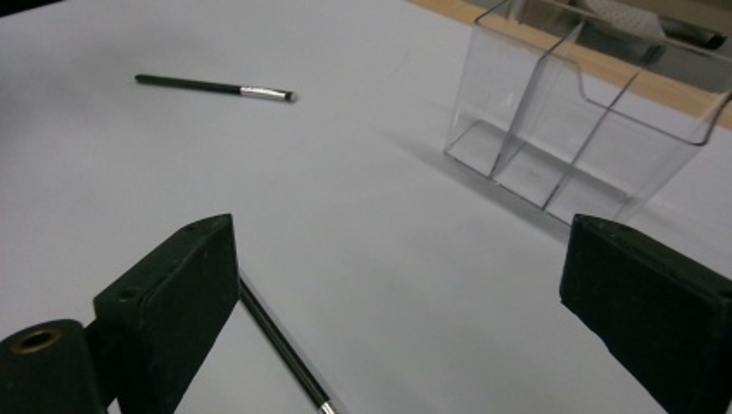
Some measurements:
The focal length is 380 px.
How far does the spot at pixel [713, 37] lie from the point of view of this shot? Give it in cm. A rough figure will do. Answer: 156 cm.
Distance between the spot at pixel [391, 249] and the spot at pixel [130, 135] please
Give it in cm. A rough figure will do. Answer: 22 cm.
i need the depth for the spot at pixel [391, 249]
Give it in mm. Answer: 233 mm.
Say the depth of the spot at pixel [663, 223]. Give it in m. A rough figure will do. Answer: 0.25 m.
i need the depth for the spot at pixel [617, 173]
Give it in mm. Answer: 203 mm.
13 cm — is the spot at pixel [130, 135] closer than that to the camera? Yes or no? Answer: No.
